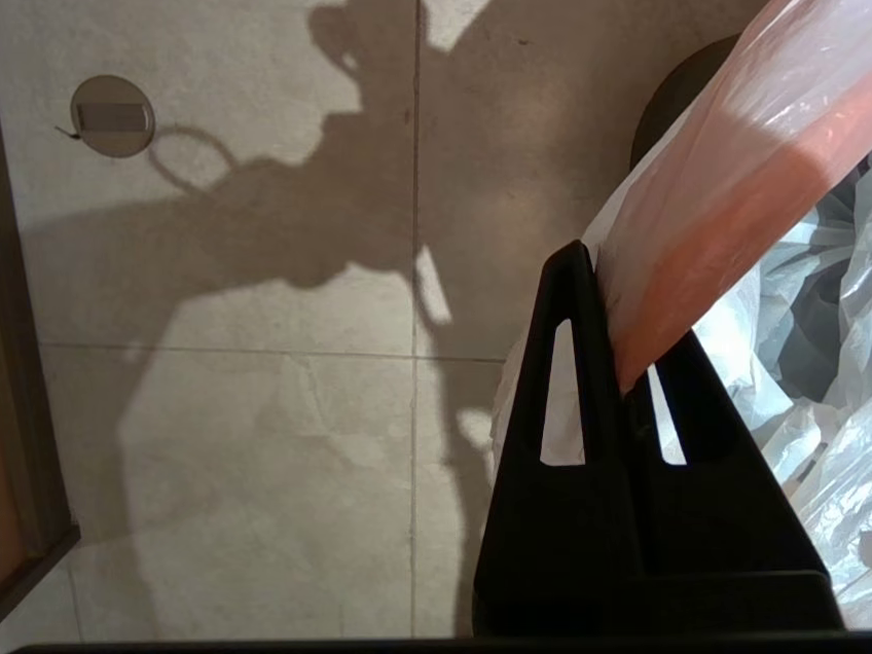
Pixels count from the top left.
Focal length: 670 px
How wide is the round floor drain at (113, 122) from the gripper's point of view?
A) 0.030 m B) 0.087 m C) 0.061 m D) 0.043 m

C) 0.061 m

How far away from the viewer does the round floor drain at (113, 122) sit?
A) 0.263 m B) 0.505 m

B) 0.505 m

